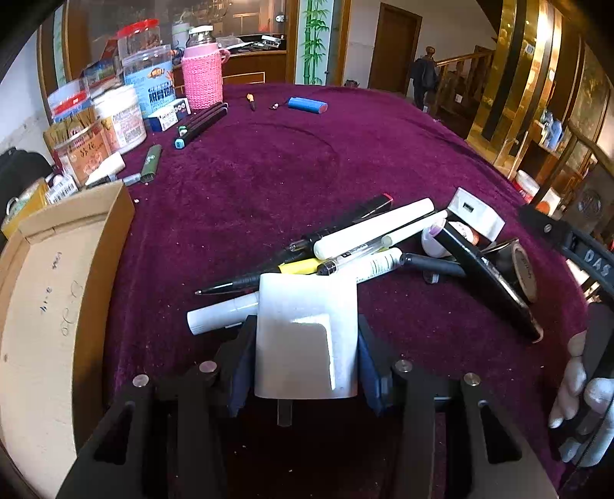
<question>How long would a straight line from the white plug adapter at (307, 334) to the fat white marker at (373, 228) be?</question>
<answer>Around 3.4 inches.</answer>
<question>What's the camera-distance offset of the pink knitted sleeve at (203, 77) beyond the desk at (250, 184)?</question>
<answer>Around 4.0 inches.</answer>
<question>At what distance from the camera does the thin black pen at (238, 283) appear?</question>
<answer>Around 5.0 inches.</answer>
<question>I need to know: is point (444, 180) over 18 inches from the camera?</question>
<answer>No.</answer>
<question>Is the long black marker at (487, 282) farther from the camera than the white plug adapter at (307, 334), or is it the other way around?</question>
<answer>The long black marker.</answer>
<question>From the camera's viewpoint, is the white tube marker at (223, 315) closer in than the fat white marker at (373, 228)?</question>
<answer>Yes.</answer>
